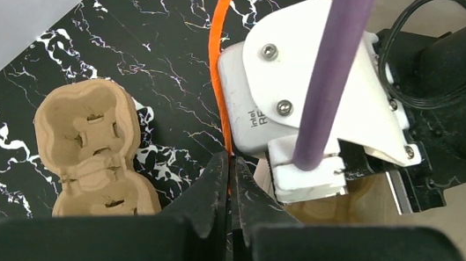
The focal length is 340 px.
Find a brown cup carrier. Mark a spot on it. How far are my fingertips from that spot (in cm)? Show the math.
Where the fingertips would meet: pixel (232, 164), depth ≈ 14.9 cm
Brown cup carrier: pixel (85, 121), depth ≈ 41.9 cm
Forward = object depth - fingertip depth = 41.9 - 14.9 = 27.0 cm
Right of the fingertips ≈ -18.2 cm
Down from the fingertips ≈ -1.7 cm
Distance = √(forward² + right² + down²) = √(27.0² + (-18.2)² + (-1.7)²) = 32.6 cm
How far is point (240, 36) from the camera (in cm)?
46.9
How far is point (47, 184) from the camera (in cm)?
43.1
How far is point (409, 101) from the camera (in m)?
0.14
